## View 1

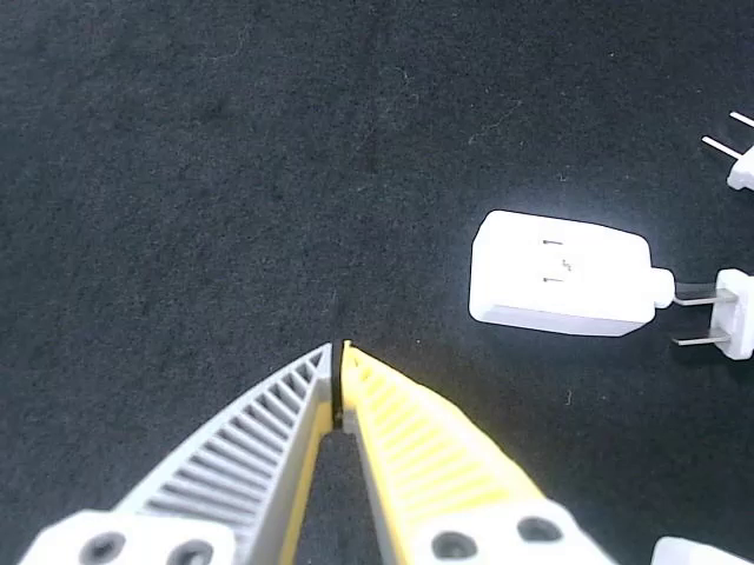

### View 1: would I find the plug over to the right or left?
right

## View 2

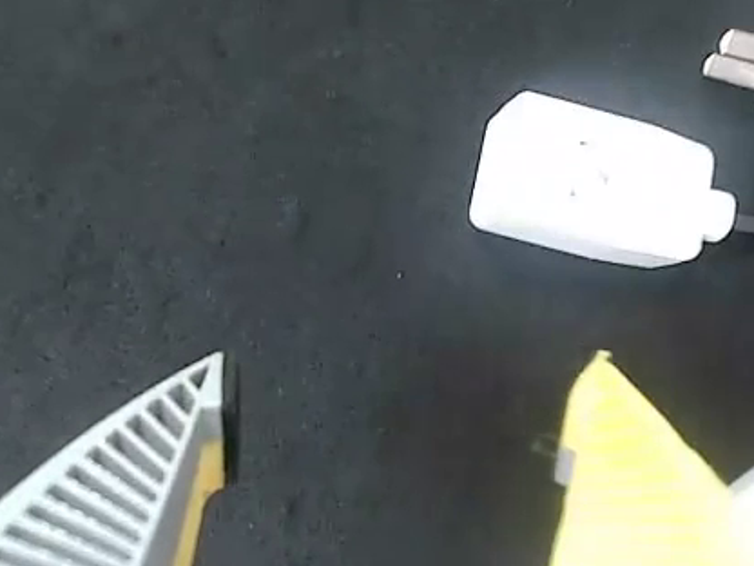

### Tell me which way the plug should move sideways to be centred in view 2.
left

